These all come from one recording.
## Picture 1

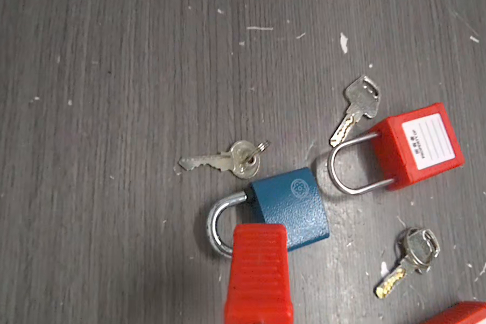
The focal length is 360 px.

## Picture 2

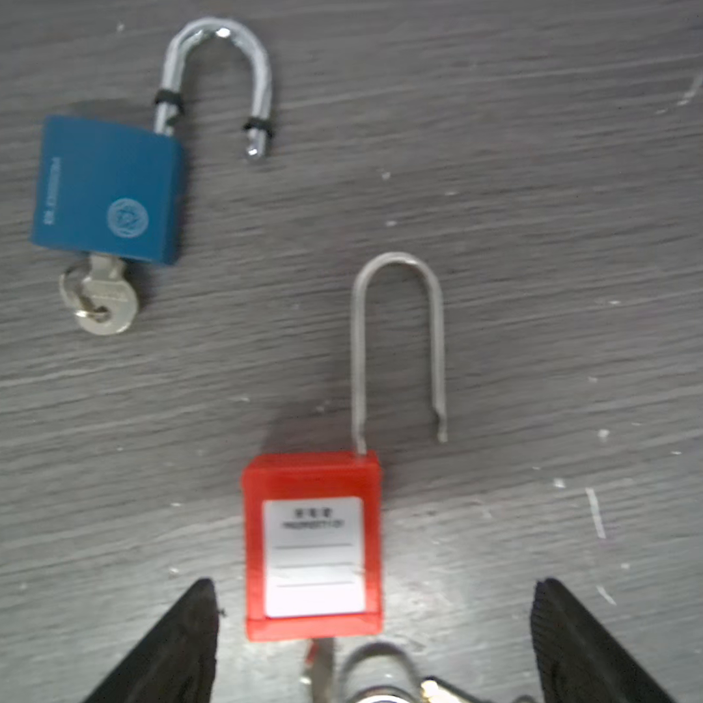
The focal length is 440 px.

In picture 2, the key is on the left.
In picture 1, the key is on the right.
